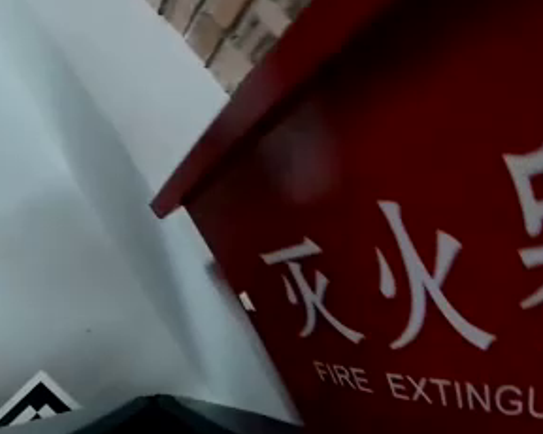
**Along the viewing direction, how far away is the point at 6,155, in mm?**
323 mm

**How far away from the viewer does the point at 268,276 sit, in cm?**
17 cm

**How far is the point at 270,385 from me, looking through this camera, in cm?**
29 cm

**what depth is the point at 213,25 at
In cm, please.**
35 cm

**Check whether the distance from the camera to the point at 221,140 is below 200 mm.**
Yes

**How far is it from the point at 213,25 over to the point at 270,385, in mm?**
444 mm

